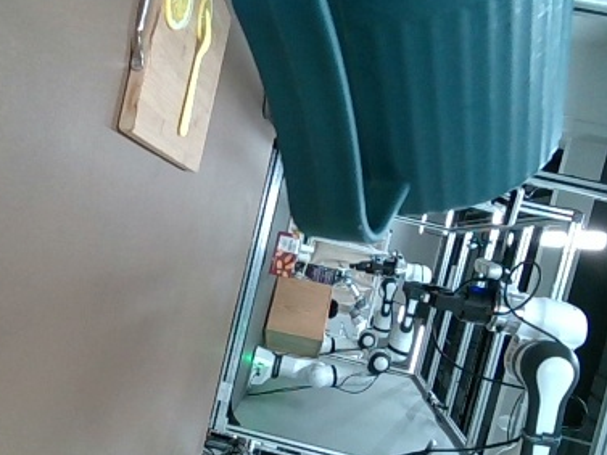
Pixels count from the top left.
In three-dimensional space, how far apart are the surface at 73,65 and the surface at 139,325?
Answer: They're about 55.1 cm apart.
From this vantage point, how far off is the surface at 33,250?
Answer: It's 56.1 cm away.
The surface at 461,153 is how far from the surface at 412,84?
Answer: I'd say 3.2 cm.
Where along the depth axis is the surface at 139,325, counting from the camera?
Answer: Looks like 102.2 cm.
closer to camera: the surface at 412,84 or the surface at 21,221?
Answer: Closer: the surface at 412,84
How much further away from here is the surface at 248,137 than the surface at 73,65?
Answer: Roughly 92.2 cm farther from the camera.
does the surface at 461,153 sit further than 40 cm away from the lens
Answer: no
